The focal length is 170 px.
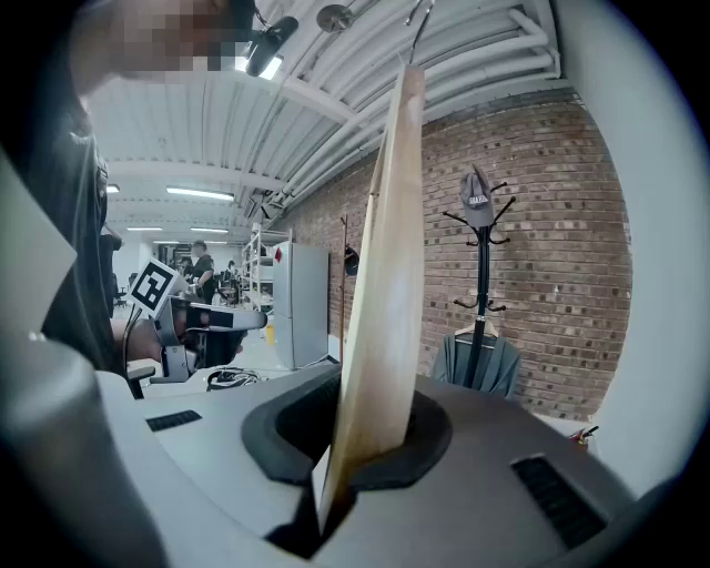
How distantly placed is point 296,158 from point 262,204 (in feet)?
4.748

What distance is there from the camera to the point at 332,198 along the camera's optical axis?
2135mm

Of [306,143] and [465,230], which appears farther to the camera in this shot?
[306,143]

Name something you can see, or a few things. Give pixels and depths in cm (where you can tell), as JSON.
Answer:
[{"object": "grey garment", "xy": [483, 367], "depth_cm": 72.4}, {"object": "black coat rack", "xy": [480, 277], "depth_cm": 71.0}, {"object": "hanger", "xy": [383, 277]}]

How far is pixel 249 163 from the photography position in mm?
2077

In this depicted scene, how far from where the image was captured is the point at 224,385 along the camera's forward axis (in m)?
1.008

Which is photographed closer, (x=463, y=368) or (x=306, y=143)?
(x=463, y=368)

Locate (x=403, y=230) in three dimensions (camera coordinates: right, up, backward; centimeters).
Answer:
(2.3, 2.3, -7.1)

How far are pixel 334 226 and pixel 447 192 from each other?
1407 mm

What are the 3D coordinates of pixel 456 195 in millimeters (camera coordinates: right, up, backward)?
(743, 619, -1010)

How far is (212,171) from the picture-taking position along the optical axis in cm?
191.6

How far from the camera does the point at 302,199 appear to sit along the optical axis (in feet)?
9.391

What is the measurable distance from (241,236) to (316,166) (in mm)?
3352

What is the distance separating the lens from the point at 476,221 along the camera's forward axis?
1.983ft

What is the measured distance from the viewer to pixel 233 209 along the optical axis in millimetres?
3677

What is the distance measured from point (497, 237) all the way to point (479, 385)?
2.913ft

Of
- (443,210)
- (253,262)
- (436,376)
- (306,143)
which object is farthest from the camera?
(253,262)

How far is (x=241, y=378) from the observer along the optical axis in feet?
3.604
